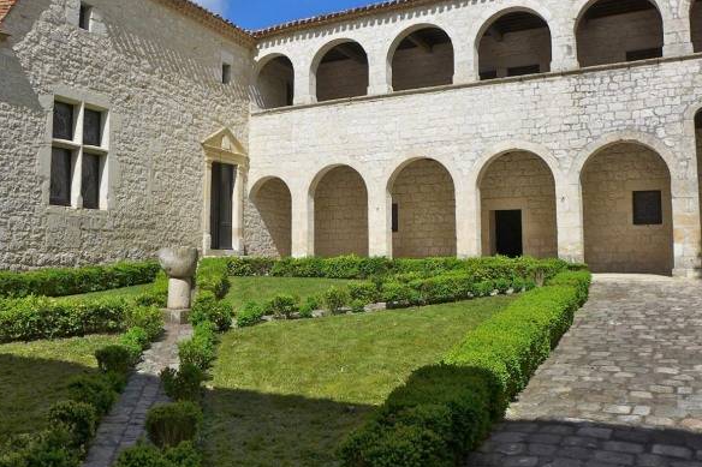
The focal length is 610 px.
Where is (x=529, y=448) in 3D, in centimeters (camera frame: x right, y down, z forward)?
(134, 162, 472)

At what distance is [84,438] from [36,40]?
11.6 meters

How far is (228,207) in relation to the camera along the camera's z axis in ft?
62.3

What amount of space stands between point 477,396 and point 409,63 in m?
17.9

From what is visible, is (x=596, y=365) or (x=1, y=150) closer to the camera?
(x=596, y=365)

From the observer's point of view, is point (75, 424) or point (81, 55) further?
point (81, 55)

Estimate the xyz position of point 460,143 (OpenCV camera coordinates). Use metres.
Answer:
(3.03, -2.49, 16.78)

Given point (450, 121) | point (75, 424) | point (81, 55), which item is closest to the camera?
point (75, 424)

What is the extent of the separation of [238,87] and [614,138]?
11.3 meters

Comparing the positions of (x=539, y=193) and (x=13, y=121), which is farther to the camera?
(x=539, y=193)

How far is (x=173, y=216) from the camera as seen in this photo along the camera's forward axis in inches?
663

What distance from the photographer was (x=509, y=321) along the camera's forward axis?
758 centimetres

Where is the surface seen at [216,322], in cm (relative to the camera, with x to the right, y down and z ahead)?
(-208, 137, 949)

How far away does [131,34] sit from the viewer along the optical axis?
15638 millimetres

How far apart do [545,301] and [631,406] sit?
3449mm

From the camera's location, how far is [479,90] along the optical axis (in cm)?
1659

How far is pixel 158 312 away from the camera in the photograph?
9.34 meters

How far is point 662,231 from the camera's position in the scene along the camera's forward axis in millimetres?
17527

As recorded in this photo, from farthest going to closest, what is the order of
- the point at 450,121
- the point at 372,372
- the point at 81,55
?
1. the point at 450,121
2. the point at 81,55
3. the point at 372,372

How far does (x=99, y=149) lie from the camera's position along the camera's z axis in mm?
14730

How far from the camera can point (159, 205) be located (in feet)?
53.6

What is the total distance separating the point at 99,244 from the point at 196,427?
1128 cm

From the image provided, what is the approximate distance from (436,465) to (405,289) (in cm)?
749
